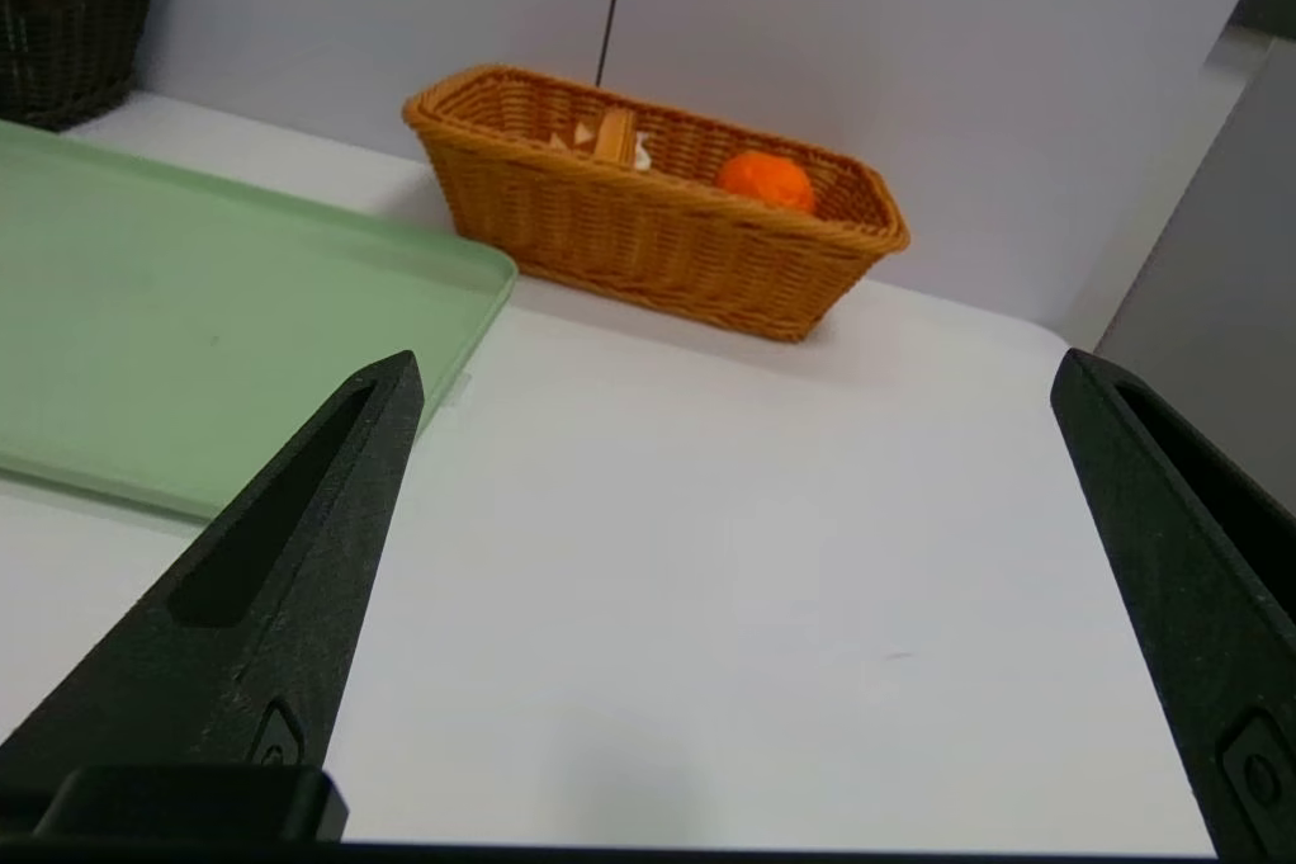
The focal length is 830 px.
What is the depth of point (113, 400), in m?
0.314
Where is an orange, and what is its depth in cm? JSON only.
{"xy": [761, 174], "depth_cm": 52.2}
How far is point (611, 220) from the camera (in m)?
0.461
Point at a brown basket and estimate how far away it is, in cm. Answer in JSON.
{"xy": [642, 237], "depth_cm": 46.8}
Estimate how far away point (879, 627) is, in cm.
31.1
